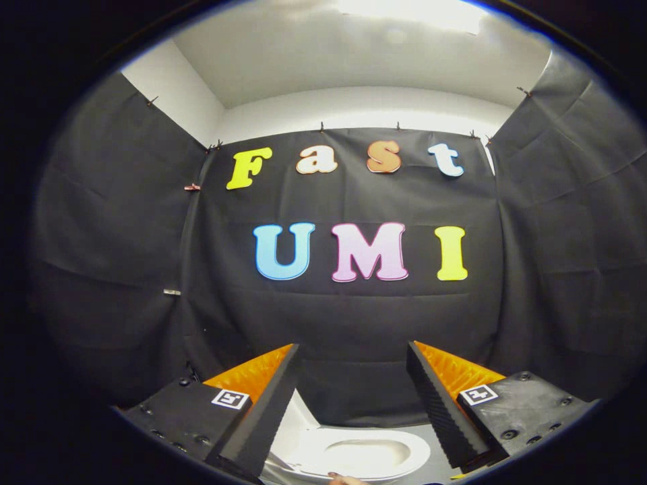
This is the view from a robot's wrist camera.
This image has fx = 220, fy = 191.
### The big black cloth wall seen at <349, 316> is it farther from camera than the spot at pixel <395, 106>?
No

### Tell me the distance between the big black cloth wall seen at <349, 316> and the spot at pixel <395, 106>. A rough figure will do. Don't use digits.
One hundred ninety-five centimetres

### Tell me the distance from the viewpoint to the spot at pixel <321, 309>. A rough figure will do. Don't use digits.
Ninety-six centimetres

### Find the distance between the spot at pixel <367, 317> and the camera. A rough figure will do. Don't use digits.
Ninety-two centimetres

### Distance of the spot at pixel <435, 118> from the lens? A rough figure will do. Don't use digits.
One hundred forty centimetres

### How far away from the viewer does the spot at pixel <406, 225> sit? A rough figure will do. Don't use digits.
One hundred one centimetres

